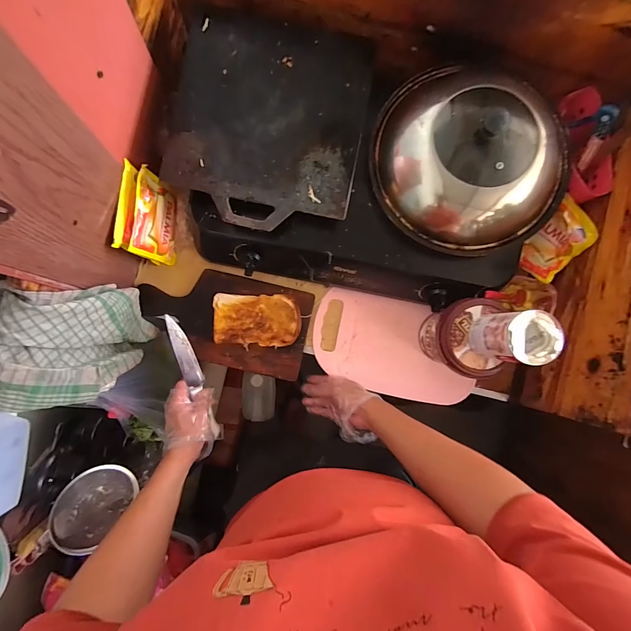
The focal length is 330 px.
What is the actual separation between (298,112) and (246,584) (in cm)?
59.5

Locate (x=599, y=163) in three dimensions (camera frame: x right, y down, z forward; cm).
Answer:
(49.0, -26.2, 61.7)

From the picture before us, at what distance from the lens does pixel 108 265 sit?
1.730 feet

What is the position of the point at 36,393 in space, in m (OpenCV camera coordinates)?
(-0.383, 0.108, 0.428)

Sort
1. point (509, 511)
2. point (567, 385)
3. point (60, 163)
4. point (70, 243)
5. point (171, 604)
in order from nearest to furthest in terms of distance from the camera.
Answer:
point (171, 604) → point (509, 511) → point (60, 163) → point (70, 243) → point (567, 385)

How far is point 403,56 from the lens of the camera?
23.55 inches

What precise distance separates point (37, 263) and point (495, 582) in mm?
544

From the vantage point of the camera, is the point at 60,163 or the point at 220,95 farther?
the point at 220,95

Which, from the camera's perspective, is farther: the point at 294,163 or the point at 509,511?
the point at 294,163

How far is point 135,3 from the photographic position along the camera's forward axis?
1.568 ft

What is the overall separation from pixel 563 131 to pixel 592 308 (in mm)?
299

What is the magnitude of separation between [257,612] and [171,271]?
22.63 inches

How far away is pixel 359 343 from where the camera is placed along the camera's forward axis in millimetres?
679

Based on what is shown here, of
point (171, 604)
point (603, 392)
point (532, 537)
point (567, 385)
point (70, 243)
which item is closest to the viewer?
point (171, 604)

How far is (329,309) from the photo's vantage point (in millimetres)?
672

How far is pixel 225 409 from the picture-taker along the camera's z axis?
3.821ft

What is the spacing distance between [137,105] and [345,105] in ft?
1.08

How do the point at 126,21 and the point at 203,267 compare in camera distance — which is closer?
the point at 126,21

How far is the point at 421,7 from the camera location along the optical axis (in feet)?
1.79

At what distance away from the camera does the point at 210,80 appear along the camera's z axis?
52.0 centimetres

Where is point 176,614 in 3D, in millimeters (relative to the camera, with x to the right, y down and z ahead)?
(-93, 200, 209)

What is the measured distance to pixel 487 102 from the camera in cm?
57.8

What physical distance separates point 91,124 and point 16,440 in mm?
424
